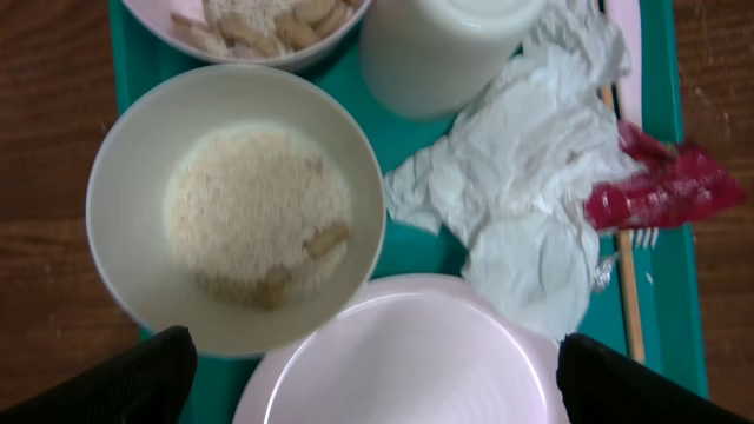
The straight-line distance between the gripper tips and the bowl located at (220, 95) is 131 mm.
With respect to the fingers, the white napkin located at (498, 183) is located on the right.
In the eye-in-hand camera, the up/down gap between the gripper's aim and the white napkin is 3 mm up.
In the left-right direction, the teal plastic serving tray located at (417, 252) is displaced from the claw by 22 mm to the right.
